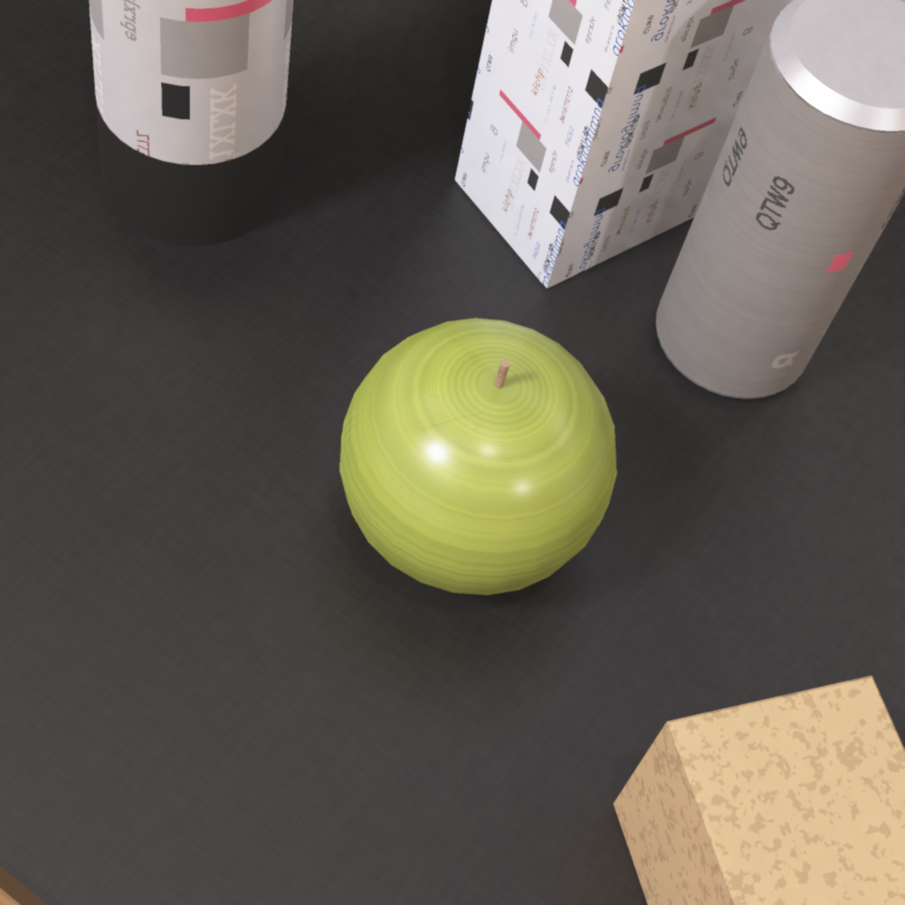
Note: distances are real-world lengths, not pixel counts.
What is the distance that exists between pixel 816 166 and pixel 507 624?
0.157m

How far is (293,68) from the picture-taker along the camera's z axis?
578 mm

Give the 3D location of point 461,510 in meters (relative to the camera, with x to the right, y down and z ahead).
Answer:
(0.002, 0.015, 0.421)

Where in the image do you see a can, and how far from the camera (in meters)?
(792, 199), 0.444 meters

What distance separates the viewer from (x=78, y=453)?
48.2 centimetres

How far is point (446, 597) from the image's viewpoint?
47.3 centimetres

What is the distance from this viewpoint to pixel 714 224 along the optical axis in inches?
18.74

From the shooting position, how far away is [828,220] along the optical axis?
44.7 centimetres

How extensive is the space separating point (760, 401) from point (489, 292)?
0.097 metres

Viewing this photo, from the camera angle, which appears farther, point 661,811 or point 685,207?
point 685,207

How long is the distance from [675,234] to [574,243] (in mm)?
53

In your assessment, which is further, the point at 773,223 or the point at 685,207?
the point at 685,207

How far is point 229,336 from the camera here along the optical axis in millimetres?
512

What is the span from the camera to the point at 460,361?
1.414 feet

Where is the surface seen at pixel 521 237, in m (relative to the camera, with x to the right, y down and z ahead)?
(0.023, -0.072, 0.539)

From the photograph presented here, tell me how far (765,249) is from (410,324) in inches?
4.82

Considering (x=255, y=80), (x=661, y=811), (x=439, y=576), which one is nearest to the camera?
(x=661, y=811)

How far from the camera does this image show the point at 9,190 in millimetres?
531
